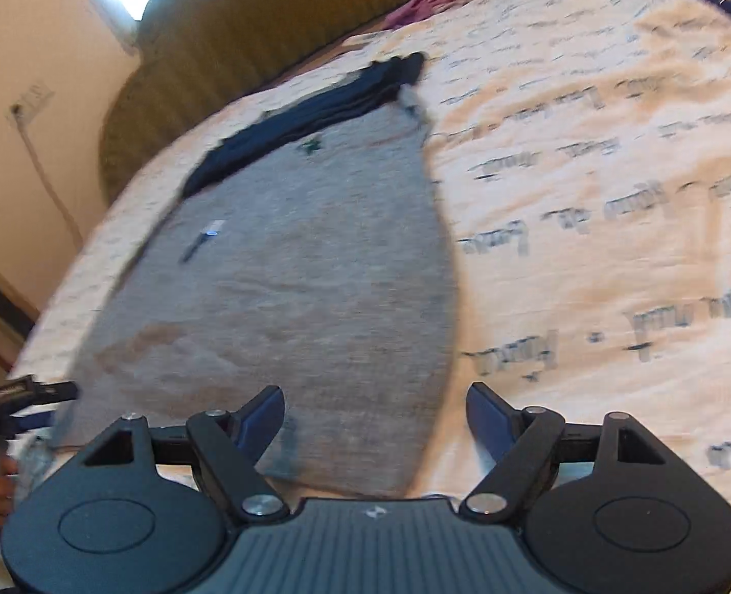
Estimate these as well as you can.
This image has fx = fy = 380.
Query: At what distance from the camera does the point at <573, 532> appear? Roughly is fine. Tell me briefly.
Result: Close to 2 inches.
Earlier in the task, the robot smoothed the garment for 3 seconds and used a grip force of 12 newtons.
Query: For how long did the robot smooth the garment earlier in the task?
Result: The robot smoothed the garment for 3 seconds.
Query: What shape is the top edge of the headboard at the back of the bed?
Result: The top edge of the headboard is curved.
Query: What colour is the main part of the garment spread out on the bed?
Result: The main part of the garment is grey.
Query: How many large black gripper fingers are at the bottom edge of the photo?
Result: There are two large black gripper fingers at the bottom edge.
